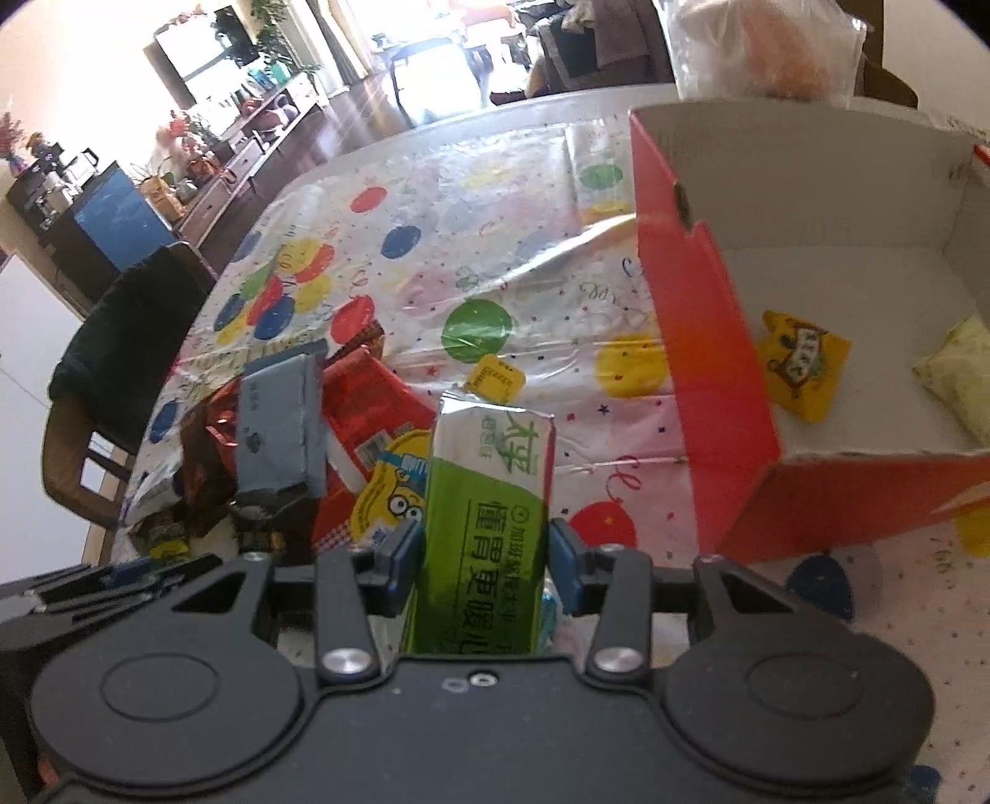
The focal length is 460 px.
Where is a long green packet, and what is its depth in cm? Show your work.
Location: (495, 470)
Endpoints: (424, 522), (545, 537)
Size in pixels = sqrt((545 - 424)^2 + (537 - 522)^2) = 122 px
Real size: about 3.3 cm
Distance = focal length * real size / size in pixels = 460 * 3.3 / 122 = 12.4 cm
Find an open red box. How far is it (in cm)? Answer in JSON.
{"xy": [712, 346], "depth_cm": 14.0}
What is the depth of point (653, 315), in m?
0.254
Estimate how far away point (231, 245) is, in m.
2.216
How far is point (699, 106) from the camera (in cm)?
18.7
